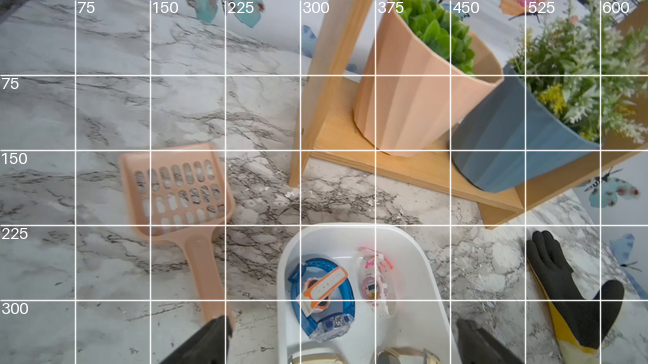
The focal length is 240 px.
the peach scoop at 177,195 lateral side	Left
